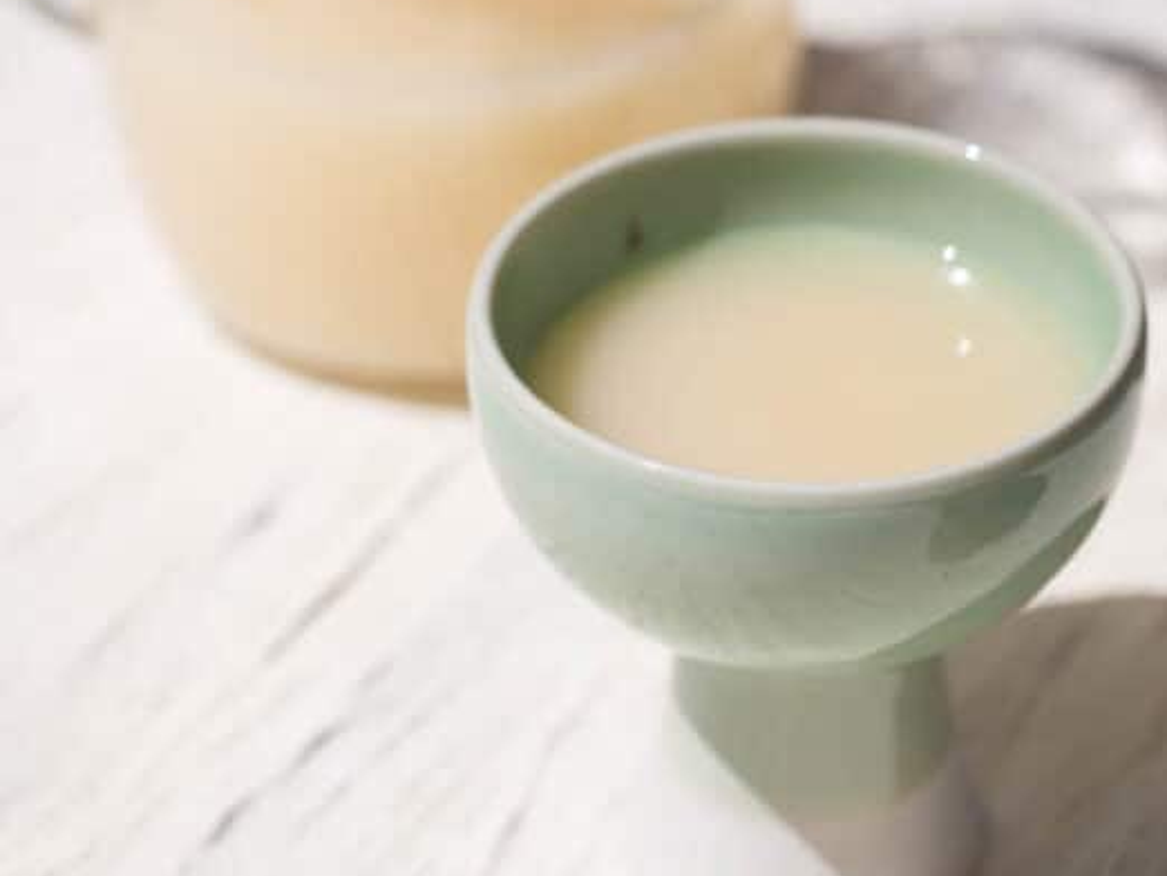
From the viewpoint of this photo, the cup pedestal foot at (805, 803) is 0.627 m away.
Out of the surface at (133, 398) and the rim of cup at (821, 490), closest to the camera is the rim of cup at (821, 490).
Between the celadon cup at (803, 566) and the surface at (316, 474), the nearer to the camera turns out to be the celadon cup at (803, 566).
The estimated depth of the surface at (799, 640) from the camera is 0.592 m.
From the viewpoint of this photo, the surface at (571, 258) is 0.626 m away.
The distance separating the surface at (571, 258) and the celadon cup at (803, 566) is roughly 0.060 m.
